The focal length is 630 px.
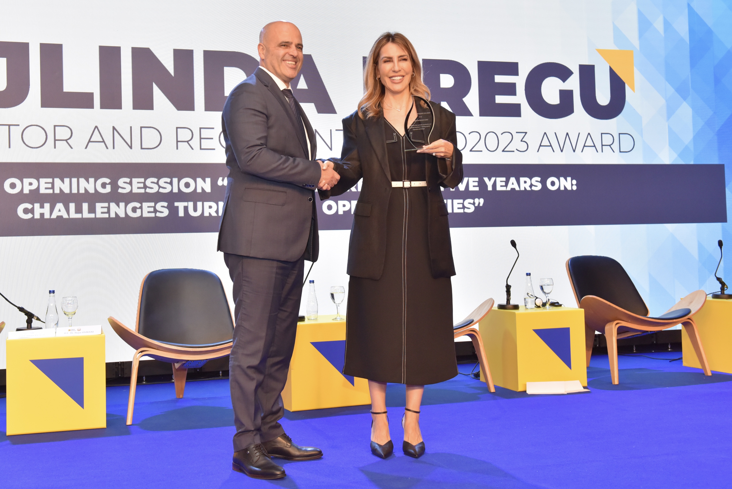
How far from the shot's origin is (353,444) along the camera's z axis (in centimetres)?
296

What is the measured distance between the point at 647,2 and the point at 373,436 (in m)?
5.18

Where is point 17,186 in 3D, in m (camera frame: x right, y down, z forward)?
(-2.55, -0.42, 4.62)

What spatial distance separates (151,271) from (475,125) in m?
2.97

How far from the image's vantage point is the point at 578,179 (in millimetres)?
5711

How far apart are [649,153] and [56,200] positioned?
202 inches

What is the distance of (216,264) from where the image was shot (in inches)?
198

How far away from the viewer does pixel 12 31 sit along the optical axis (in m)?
4.67

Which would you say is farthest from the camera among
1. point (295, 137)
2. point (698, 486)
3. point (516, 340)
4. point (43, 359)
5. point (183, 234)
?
point (183, 234)

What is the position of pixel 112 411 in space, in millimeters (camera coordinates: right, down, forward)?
(-1555, 1025, 3869)

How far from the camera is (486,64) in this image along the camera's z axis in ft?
18.3

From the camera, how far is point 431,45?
5488 millimetres

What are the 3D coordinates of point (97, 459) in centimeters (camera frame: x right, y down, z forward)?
(-119, 95, 279)

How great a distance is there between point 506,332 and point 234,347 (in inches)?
90.0

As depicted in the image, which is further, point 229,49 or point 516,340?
point 229,49

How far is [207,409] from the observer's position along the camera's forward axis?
12.7ft

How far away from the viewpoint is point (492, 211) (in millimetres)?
5516

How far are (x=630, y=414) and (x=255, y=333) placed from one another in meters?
2.14

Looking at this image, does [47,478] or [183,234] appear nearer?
[47,478]

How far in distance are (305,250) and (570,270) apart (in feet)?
9.48

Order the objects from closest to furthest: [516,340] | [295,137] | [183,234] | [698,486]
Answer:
1. [698,486]
2. [295,137]
3. [516,340]
4. [183,234]

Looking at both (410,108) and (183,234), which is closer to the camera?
(410,108)

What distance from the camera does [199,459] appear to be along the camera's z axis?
2742 mm
